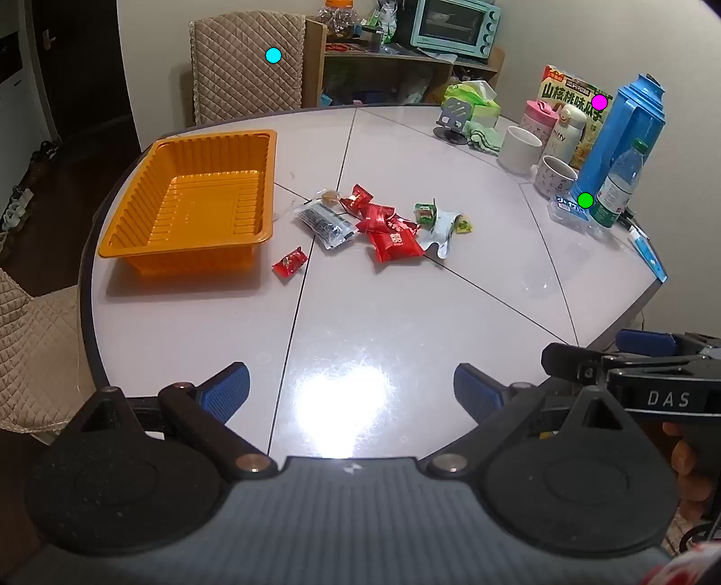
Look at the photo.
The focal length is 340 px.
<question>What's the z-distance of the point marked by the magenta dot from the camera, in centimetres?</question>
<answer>58.2</answer>
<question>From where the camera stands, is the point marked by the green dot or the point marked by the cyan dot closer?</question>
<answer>point marked by the green dot</answer>
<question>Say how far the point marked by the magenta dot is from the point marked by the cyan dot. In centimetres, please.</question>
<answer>111.4</answer>
